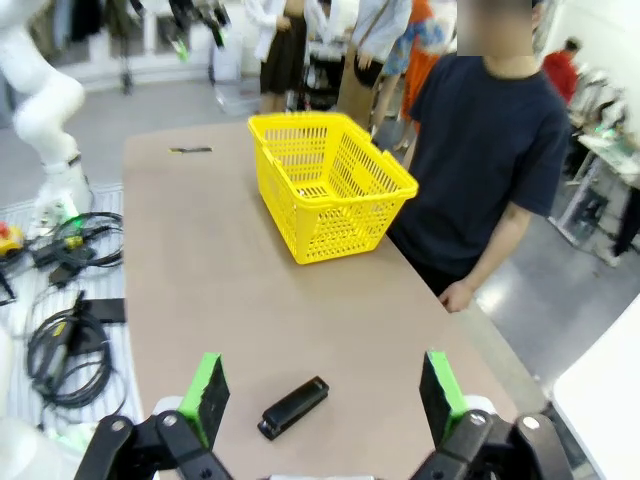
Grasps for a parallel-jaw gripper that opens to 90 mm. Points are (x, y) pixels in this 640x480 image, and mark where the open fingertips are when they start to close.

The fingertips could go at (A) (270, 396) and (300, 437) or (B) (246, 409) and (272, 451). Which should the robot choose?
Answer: A

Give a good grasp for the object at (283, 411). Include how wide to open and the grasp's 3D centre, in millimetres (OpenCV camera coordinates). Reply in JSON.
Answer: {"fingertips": [[278, 397], [305, 426]], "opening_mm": 62, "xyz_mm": [-42, 242, 503]}

